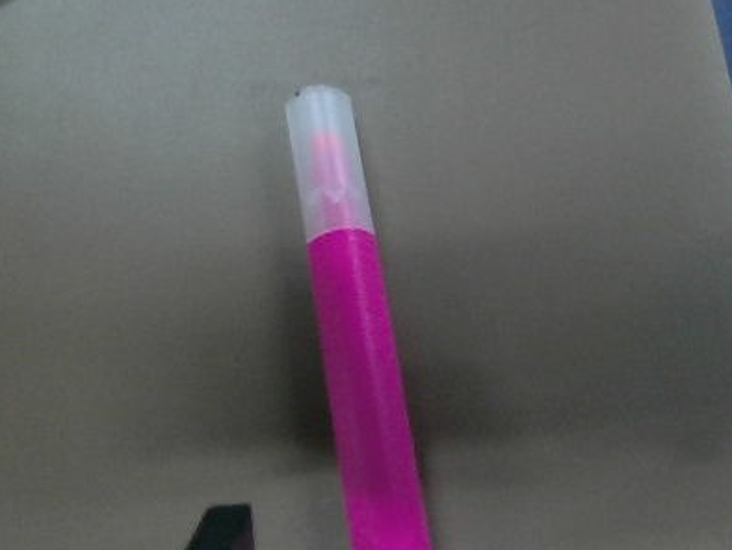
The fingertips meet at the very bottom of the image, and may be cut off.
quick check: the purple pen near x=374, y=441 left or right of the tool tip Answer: Left for the purple pen near x=374, y=441.
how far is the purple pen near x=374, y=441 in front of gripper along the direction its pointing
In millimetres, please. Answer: 14 millimetres in the pointing direction.
